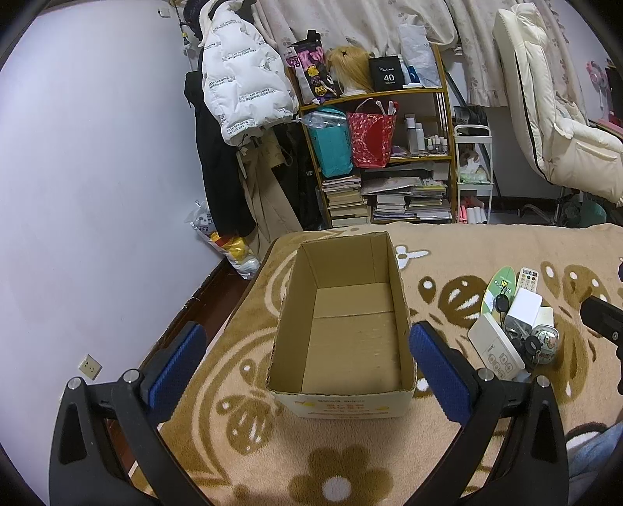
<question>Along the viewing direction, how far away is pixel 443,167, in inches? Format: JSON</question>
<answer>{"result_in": 39.7}</answer>
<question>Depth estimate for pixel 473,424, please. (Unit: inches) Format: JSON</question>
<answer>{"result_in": 1.7}</answer>
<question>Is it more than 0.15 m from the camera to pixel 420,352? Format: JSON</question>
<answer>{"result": false}</answer>
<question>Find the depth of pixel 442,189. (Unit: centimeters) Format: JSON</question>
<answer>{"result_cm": 104.4}</answer>
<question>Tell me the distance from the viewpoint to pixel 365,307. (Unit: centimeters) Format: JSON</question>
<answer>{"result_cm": 38.7}</answer>
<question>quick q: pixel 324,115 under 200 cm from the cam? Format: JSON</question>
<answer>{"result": true}</answer>
